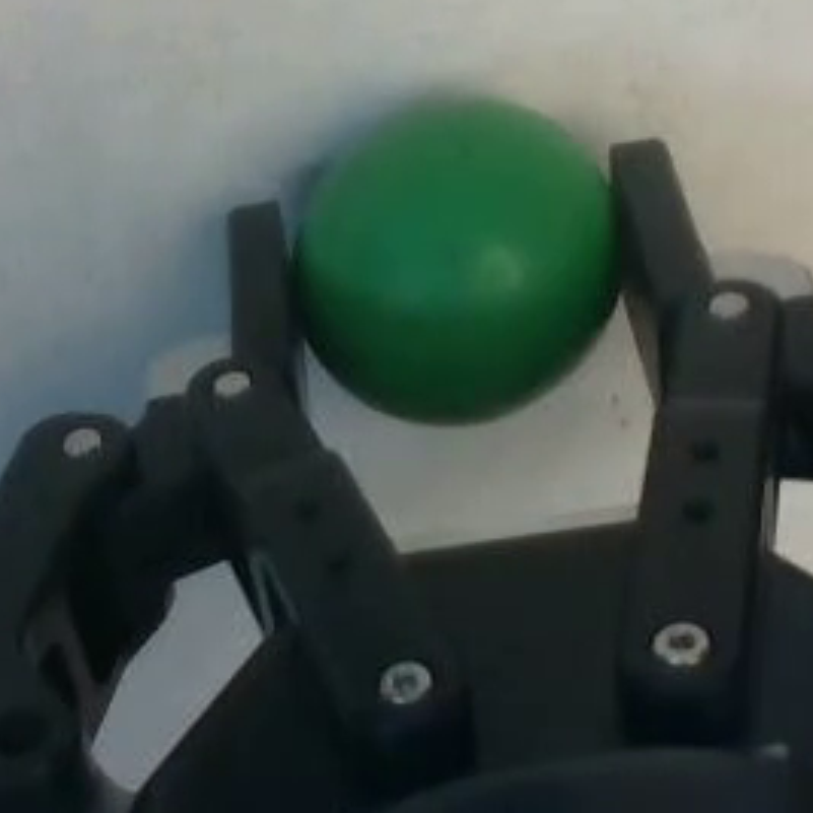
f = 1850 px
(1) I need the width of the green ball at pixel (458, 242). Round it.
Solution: About 4 cm
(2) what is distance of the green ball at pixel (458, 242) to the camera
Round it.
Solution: About 23 cm
